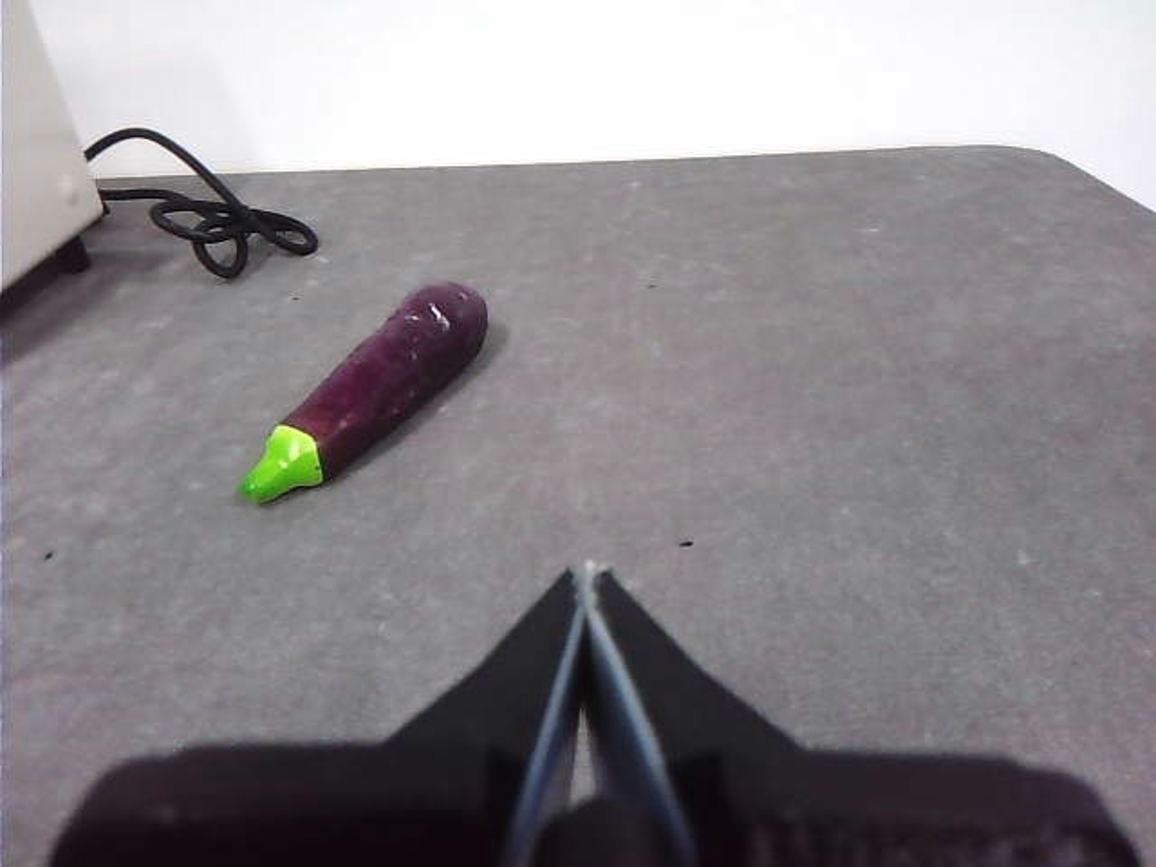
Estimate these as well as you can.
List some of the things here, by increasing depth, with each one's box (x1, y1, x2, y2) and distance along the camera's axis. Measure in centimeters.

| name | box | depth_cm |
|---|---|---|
| purple eggplant | [240, 284, 488, 502] | 39.1 |
| white appliance | [0, 0, 103, 287] | 50.9 |
| black power cord | [85, 128, 318, 278] | 55.0 |

